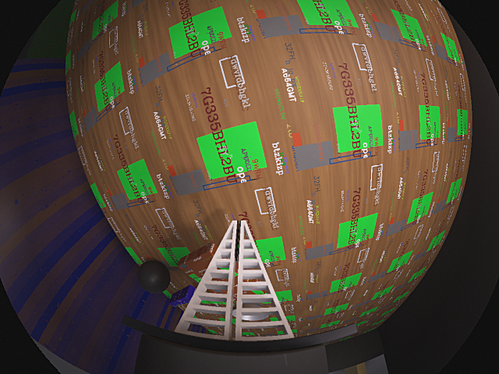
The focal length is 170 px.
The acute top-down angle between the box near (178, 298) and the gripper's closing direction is 45°.
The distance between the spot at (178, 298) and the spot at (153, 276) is 11 cm.
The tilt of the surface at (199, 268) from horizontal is 0°.
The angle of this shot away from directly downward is 25°.
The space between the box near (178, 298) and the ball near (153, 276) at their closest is 4 cm.
